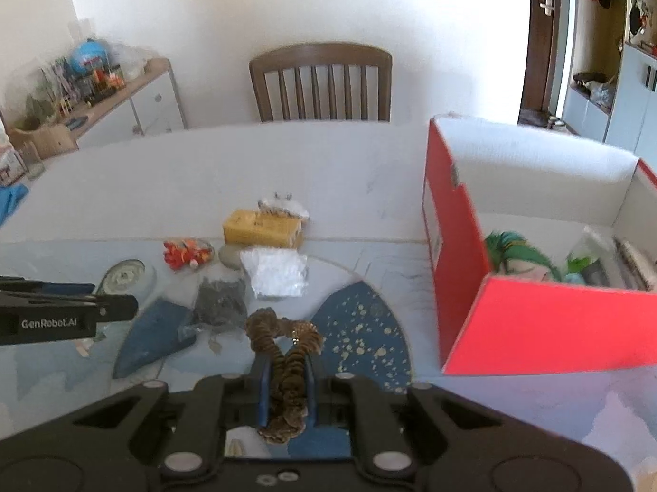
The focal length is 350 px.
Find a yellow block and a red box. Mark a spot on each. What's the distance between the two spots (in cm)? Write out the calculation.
Yellow block: at (245, 227), depth ~ 33.0 cm
Red box: at (532, 182), depth ~ 30.7 cm
Offset in the image plane ~ 31.1 cm
Depth offset = 33.0 - 30.7 = 2.3 cm
Total distance = sqrt(offset in the image plane**2 + depth offset**2) = sqrt(31.1**2 + 2.3**2) = 31.2 cm
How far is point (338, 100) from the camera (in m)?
1.07
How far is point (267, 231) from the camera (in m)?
0.32
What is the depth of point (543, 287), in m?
0.15
